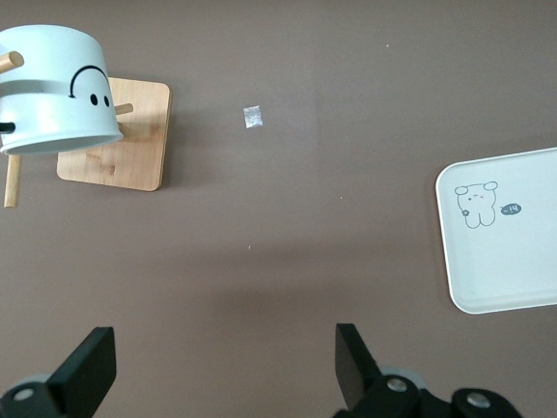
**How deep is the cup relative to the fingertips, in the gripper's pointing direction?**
4.9 in

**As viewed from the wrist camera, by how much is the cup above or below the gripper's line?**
4.7 in up

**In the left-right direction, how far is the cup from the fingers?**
5.4 in to the left

